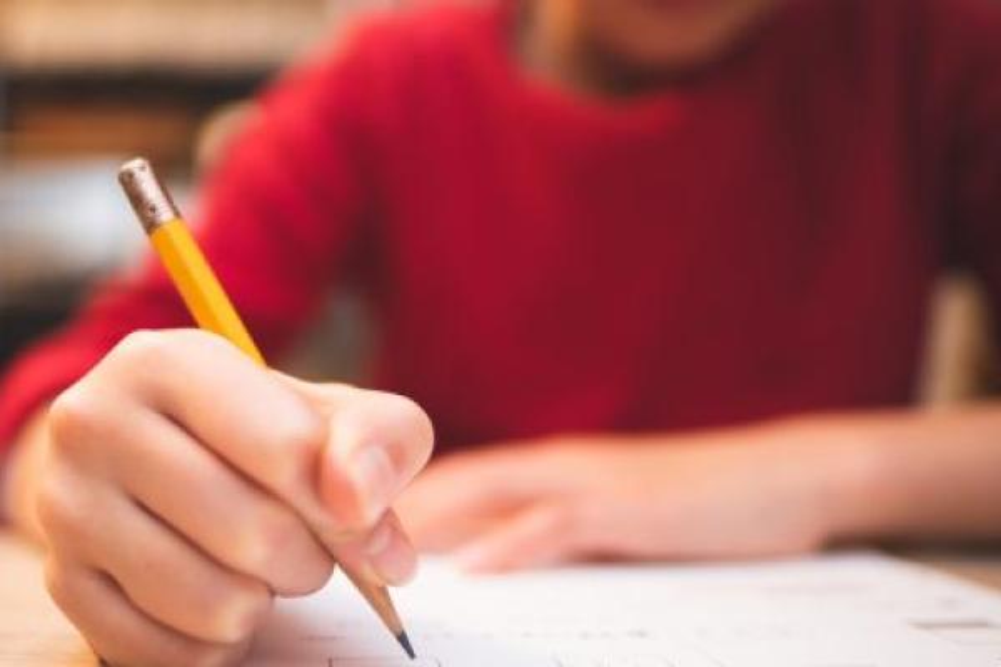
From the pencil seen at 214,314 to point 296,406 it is 2 inches.
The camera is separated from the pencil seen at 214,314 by 17 inches.
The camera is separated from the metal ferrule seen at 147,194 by 17 inches.
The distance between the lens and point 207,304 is 17 inches.
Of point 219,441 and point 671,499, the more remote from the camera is point 671,499.
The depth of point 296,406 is 15 inches.
